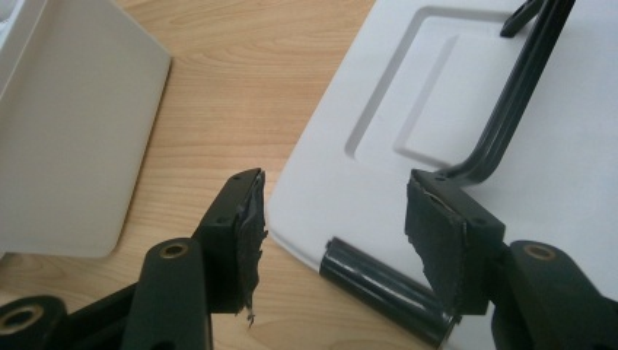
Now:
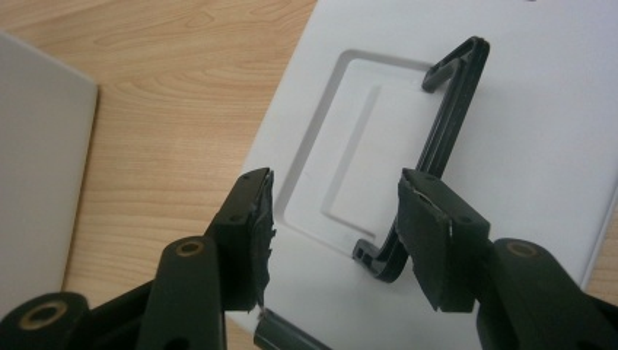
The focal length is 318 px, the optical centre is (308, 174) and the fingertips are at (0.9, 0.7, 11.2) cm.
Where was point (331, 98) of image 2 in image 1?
[406, 50]
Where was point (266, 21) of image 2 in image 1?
out of view
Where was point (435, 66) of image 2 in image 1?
[515, 12]
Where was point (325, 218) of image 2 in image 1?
[398, 154]
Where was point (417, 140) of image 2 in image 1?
[496, 82]
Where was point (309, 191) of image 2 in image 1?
[381, 132]
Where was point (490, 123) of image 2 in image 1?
[578, 59]
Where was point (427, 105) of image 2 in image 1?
[507, 50]
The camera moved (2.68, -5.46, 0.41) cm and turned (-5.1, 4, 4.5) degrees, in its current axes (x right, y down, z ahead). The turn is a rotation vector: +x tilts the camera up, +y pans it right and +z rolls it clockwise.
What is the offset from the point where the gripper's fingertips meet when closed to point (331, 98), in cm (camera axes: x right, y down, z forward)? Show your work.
Same point in image 1: (406, 50)
Lens distortion: small
Corrected for the turn = (406, 50) rotated by (5.1, -4, -4.5) degrees = (374, 12)
Disparity in y = 12 - 98 = -86 px
Pixels from centre = 12 - 174 = -162 px
Depth = (focal length * move down - pixels from centre * move ahead) / disparity = (318 * (-5.46) - (-162) * 0.41) / (-86) = (-1736.28 - (-66.42)) / (-86) = -1669.86 / (-86) = 19.4 cm
Right of the camera = (x - centre x) * depth / focal length = (331 - 308) * 19.4 / 318 = 1.4 cm
Down from the camera = (y - centre y) * depth / focal length = (98 - 174) * 19.4 / 318 = -4.6 cm
From the fingertips = (right, down, depth) - fingertips = (1.4, -4.6, 19.4) - (0.9, 0.7, 11.2) = (0.5, -5.3, 8.2) cm
Between the fingers? no
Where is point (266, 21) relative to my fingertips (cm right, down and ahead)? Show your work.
Same point in image 1: out of view, so can't triangulate
Depth by eye ~ 25.3 cm
Right of the camera = (x - centre x) * depth / focal length = (266 - 308) * 25.3 / 318 = -3.3 cm
Down from the camera = (y - centre y) * depth / focal length = (21 - 174) * 25.3 / 318 = -12.2 cm
From the fingertips = (right, down, depth) - fingertips = (-3.3, -12.2, 25.3) - (0.9, 0.7, 11.2) = (-4.2, -12.9, 14.1) cm
Between the fingers? no
